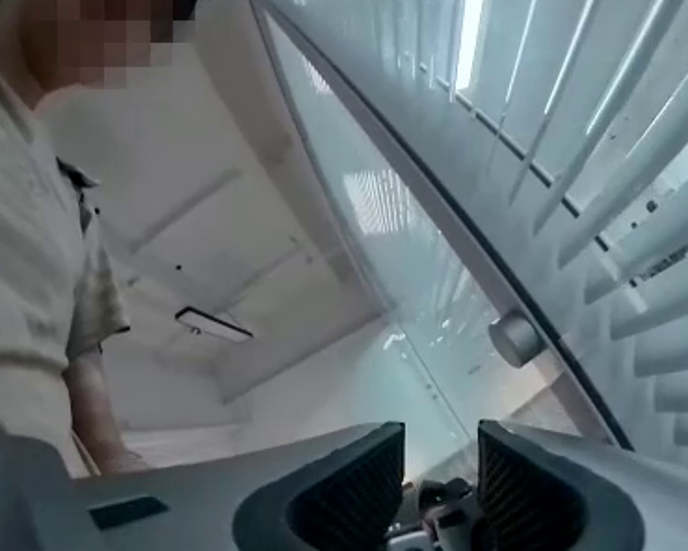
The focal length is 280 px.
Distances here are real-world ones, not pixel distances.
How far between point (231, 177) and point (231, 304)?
1.788 meters

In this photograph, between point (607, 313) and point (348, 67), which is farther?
point (348, 67)

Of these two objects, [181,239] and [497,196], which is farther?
[181,239]

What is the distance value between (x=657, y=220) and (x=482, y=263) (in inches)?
3.88

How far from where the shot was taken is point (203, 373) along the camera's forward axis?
4.351 metres

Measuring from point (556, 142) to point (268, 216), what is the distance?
3060 mm

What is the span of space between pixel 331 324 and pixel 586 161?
4.795 metres

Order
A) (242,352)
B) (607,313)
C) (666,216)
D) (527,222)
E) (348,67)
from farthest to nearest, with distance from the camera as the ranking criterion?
(242,352) → (348,67) → (527,222) → (607,313) → (666,216)

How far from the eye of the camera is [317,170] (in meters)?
1.462

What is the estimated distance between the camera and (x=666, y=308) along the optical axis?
0.060 meters

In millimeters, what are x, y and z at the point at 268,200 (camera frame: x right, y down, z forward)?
(-752, -727, 2824)

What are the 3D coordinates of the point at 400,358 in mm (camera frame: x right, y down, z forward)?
(841, 1302, 4234)

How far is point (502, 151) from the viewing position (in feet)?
0.411

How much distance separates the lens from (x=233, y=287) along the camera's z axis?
3.529 meters

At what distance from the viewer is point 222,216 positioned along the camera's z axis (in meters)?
2.768

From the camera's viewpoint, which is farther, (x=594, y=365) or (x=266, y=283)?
(x=266, y=283)

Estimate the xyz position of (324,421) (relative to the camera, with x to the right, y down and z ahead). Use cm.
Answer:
(-38.6, 218.9, 409.1)

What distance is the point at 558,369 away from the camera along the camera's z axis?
0.372 feet

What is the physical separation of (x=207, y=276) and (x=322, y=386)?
7.741 ft

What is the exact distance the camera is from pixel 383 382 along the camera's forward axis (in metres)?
4.144

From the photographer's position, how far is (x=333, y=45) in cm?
26.6

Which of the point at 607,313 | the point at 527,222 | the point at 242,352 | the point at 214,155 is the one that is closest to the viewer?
the point at 607,313

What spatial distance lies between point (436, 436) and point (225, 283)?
136.64 inches
